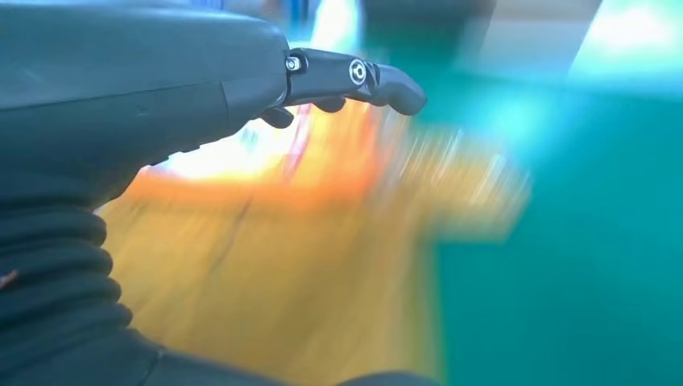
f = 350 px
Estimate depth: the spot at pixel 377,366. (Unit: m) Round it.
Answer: Around 0.25 m.
